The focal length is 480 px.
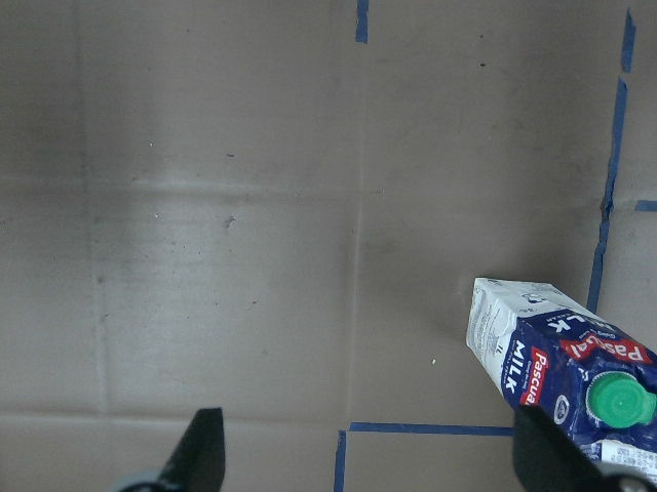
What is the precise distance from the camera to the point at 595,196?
44.5 cm

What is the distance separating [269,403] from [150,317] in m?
0.15

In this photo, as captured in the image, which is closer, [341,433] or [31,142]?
[31,142]

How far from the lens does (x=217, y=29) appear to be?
417 mm

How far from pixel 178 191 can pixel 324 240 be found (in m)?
0.14

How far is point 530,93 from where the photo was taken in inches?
16.83

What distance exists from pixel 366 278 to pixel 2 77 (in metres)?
0.38

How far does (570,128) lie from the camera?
433 mm

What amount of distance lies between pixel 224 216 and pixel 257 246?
4.1 centimetres

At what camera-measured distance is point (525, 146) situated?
436mm

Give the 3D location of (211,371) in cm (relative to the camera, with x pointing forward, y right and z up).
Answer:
(47.7, -11.8, -12.6)

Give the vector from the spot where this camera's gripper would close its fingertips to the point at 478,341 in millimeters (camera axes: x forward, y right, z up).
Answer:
(267, 121, -28)

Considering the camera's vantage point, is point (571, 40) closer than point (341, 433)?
Yes

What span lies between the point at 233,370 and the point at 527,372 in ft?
0.91

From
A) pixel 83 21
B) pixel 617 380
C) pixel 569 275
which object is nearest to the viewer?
pixel 617 380

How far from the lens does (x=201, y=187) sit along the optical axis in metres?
0.44

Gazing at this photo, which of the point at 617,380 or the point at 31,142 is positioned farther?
the point at 31,142

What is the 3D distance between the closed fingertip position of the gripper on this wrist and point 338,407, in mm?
341

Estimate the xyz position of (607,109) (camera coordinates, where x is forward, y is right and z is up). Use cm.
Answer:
(43.0, 25.0, 12.4)

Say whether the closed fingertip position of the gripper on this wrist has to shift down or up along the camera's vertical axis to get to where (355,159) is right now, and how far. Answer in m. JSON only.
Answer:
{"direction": "up", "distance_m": 0.137}

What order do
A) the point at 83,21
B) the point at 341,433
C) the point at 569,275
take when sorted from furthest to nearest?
1. the point at 341,433
2. the point at 569,275
3. the point at 83,21

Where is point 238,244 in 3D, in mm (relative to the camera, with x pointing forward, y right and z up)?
(453, -87, 2)

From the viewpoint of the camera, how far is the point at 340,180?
442 mm

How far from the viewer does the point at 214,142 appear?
1.429 feet

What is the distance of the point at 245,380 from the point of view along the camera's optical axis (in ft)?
1.57

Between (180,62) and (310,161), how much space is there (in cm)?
14.4

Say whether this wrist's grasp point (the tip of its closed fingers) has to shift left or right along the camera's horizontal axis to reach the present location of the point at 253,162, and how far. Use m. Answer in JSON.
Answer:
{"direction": "left", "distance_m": 0.083}
